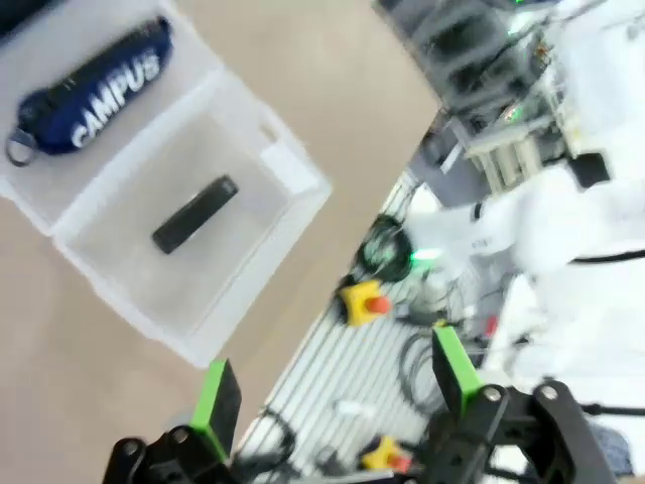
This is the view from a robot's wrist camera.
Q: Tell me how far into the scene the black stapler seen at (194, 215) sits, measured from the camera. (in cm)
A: 41 centimetres
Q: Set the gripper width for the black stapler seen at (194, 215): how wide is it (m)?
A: 0.03 metres
